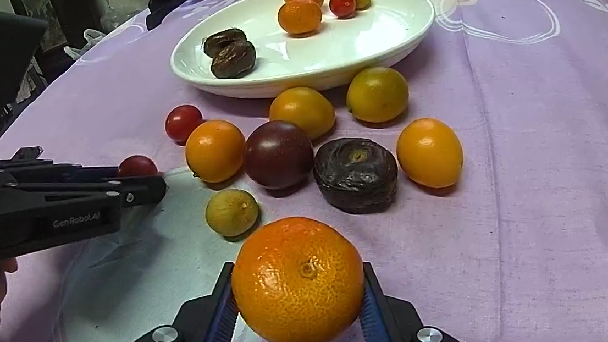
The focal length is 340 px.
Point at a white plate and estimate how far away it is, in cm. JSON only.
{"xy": [383, 33], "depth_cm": 29.3}
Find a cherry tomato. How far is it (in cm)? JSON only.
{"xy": [341, 1], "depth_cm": 32.0}
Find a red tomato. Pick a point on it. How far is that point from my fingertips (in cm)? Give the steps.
Where the fingertips would meet: pixel (301, 279), depth ≈ 12.9 cm
Red tomato: pixel (185, 117), depth ≈ 24.2 cm
Forward = object depth − fingertip depth = 24.2 − 12.9 = 11.3 cm
Right of the fingertips ≈ -8.6 cm
Down from the fingertips ≈ -8.8 cm
Total distance = √(forward² + right² + down²) = √(11.3² + (-8.6)² + (-8.8)²) = 16.7 cm
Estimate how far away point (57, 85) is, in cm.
45.4
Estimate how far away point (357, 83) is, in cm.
20.8
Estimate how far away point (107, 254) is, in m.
0.195
